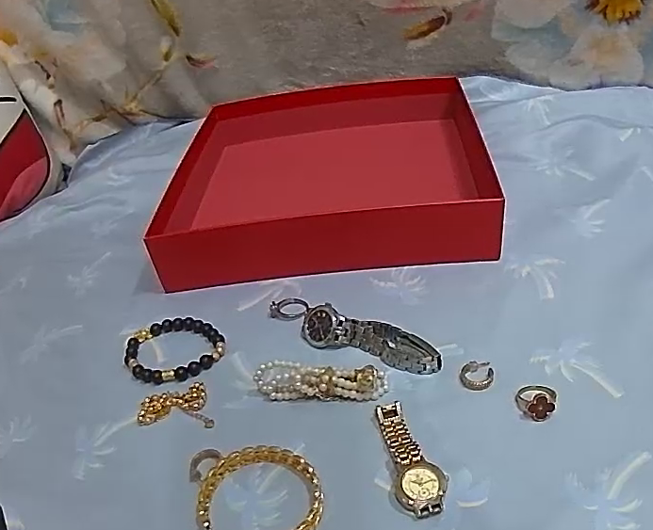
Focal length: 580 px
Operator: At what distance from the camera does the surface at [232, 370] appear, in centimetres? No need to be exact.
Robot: 33
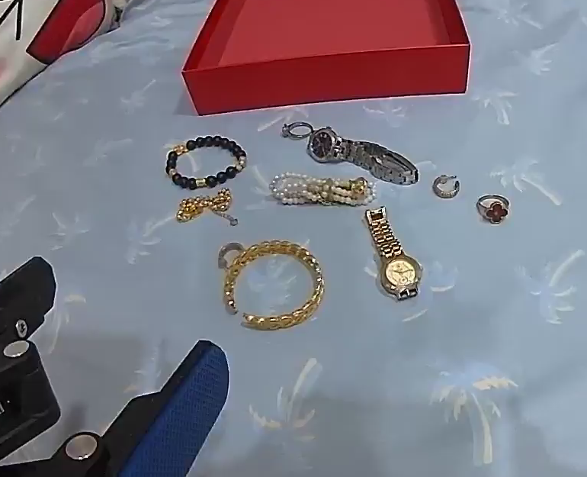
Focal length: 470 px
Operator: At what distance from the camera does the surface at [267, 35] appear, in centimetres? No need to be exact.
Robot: 48
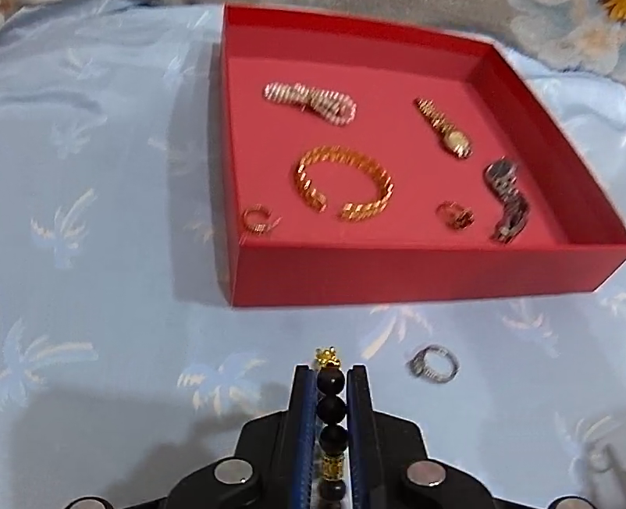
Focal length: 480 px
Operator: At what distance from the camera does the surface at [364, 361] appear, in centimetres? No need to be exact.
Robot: 22
